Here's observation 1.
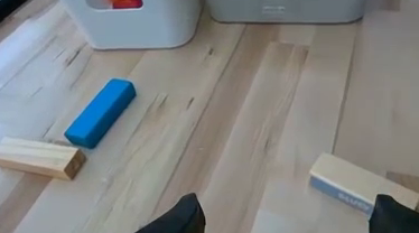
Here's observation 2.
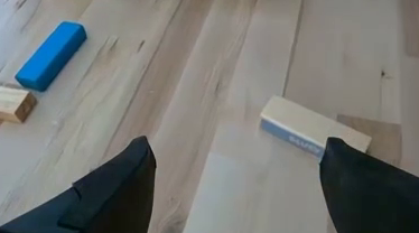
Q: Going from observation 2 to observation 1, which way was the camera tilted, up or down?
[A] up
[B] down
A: A
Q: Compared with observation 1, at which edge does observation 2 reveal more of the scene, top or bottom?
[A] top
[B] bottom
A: B
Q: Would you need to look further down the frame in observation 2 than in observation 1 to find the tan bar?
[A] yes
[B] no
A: B
